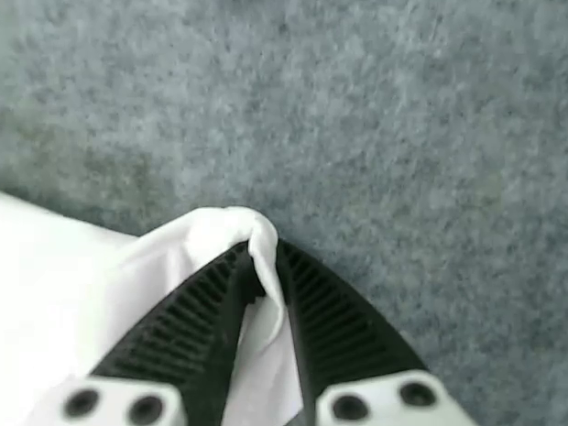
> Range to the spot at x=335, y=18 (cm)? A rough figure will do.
11
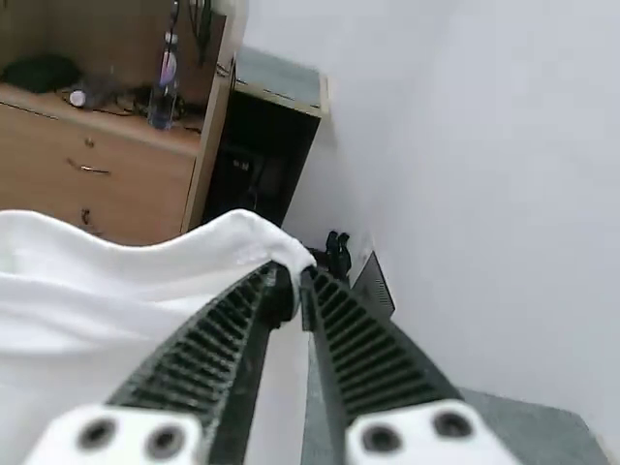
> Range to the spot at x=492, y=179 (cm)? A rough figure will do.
95
